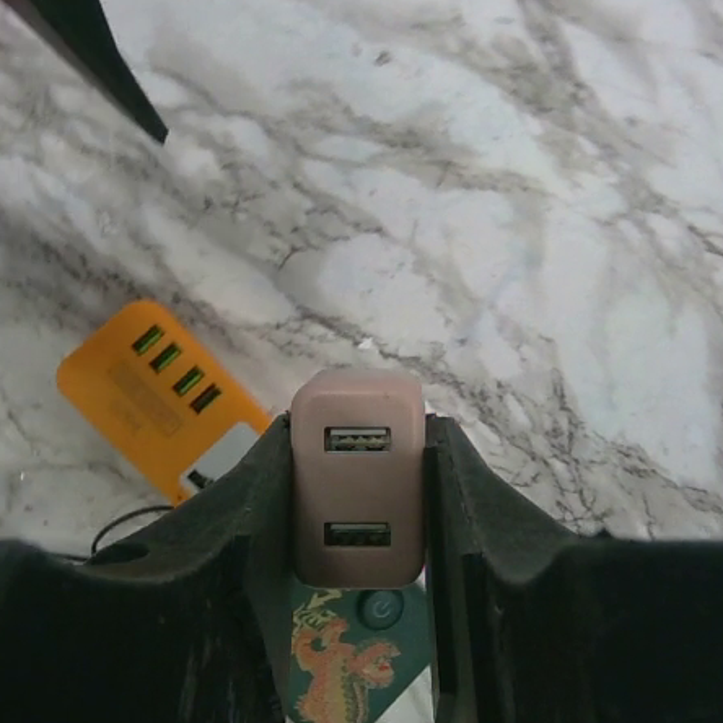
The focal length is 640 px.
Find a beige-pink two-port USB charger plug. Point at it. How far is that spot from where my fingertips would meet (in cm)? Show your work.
Where the fingertips would meet: pixel (375, 432), depth ≈ 14.9 cm
Beige-pink two-port USB charger plug: pixel (359, 476), depth ≈ 11.9 cm
Ahead = object depth − fingertip depth = 11.9 − 14.9 = -3.0 cm
Right of the fingertips ≈ -0.2 cm
Down from the fingertips ≈ 0.4 cm
Total distance = √(ahead² + right² + down²) = √((-3.0)² + (-0.2)² + 0.4²) = 3.0 cm
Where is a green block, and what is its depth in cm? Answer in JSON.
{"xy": [347, 661], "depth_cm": 19.8}
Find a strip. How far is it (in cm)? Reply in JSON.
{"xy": [160, 393], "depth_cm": 24.4}
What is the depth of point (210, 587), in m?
0.069
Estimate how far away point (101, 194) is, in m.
0.270
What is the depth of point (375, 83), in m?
0.298
